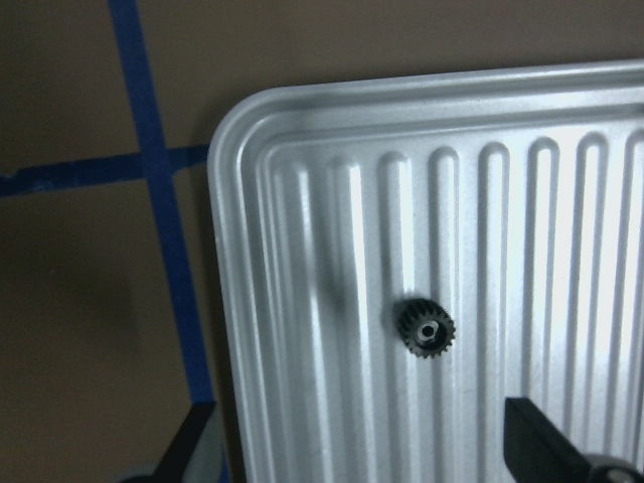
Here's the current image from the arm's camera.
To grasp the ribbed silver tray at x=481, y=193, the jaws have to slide right.
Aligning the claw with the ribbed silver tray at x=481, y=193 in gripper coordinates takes 5.2 cm to the right and 7.5 cm up.
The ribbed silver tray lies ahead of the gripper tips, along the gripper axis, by 3.6 cm.
